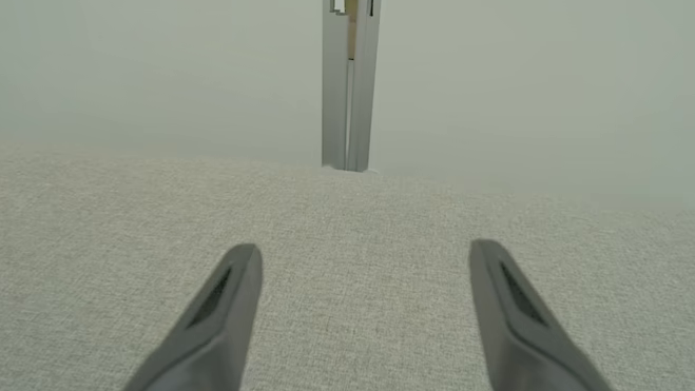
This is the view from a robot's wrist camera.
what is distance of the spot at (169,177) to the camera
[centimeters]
About 45 centimeters

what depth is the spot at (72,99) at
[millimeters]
About 857 millimeters

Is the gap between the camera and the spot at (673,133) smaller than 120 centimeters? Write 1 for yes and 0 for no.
1

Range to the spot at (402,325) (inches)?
About 11 inches

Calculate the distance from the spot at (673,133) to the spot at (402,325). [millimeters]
About 612 millimeters

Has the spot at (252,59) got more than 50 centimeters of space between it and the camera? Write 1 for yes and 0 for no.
1

